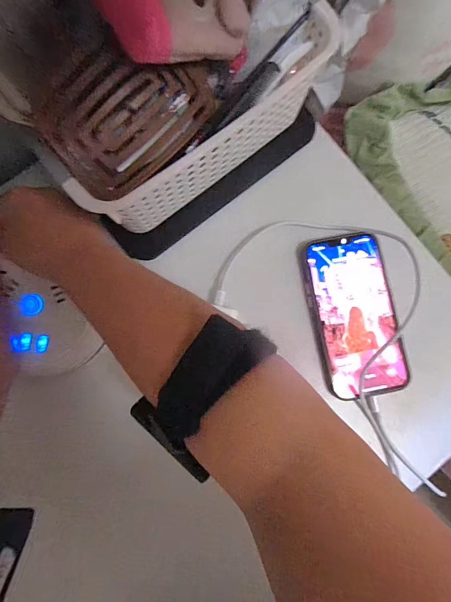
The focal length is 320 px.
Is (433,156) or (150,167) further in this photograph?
(433,156)

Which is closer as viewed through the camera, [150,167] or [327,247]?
[150,167]

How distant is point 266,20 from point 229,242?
7.26 inches

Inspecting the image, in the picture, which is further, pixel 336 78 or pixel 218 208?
pixel 336 78

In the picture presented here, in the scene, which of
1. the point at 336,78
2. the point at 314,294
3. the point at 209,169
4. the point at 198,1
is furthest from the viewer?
the point at 336,78

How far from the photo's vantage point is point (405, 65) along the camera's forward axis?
0.39m

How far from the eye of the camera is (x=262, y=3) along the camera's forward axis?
0.752 feet

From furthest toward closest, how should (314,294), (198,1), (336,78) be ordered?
(336,78) → (314,294) → (198,1)

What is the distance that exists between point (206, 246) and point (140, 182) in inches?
5.03

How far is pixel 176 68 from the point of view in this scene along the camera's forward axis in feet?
0.74

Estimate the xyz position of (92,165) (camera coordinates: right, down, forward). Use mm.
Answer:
(-94, -95, 227)

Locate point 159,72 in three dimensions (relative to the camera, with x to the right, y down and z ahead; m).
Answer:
(-0.045, -0.157, 0.222)

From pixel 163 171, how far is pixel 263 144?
5.52 inches

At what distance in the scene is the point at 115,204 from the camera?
0.774ft

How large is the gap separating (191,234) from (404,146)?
0.30 metres

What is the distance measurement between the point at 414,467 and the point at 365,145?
375 millimetres

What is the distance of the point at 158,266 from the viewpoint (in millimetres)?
339

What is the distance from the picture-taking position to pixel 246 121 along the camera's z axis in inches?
10.26

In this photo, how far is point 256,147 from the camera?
0.33 metres

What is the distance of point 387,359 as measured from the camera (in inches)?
12.54

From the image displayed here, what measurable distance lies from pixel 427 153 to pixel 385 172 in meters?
0.06

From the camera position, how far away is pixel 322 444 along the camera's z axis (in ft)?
0.47

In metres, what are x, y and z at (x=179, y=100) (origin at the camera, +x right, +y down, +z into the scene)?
(-0.032, -0.141, 0.228)
